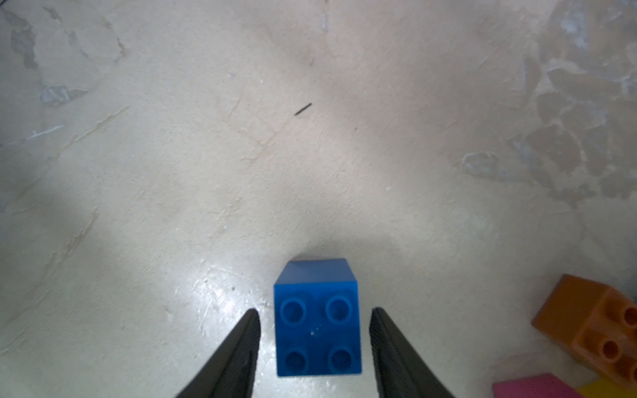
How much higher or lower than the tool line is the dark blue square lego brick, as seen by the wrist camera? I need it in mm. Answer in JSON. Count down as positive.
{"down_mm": -13}
